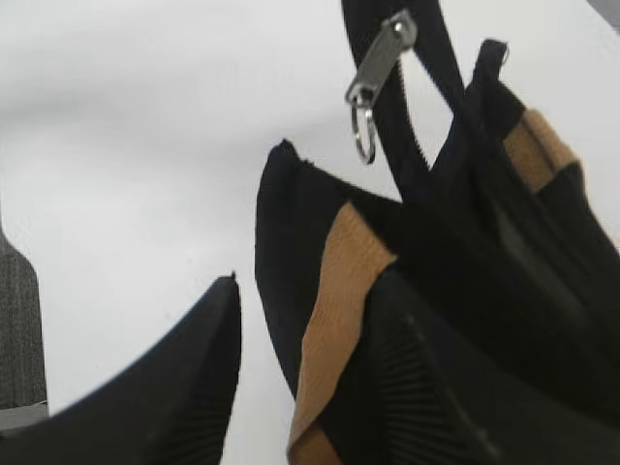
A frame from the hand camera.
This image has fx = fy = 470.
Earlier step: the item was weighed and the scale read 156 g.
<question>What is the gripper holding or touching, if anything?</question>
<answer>Seemingly the black and tan fabric</answer>
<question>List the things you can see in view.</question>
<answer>Black and tan fabric item, metal zipper pull, dark gripper fingers, white surface</answer>
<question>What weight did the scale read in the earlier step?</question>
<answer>The scale read 156 g.</answer>
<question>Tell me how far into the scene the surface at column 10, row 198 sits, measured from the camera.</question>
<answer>38.4 centimetres</answer>
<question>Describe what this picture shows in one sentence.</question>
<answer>A close view from a gripper camera shows a black and tan fabric item with a metal zipper pull, in front of a plain white surface.</answer>
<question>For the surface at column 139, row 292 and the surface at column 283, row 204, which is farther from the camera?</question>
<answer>The surface at column 139, row 292</answer>
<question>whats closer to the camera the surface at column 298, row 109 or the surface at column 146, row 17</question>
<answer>The surface at column 298, row 109</answer>
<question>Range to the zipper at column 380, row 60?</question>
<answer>14.5 centimetres</answer>
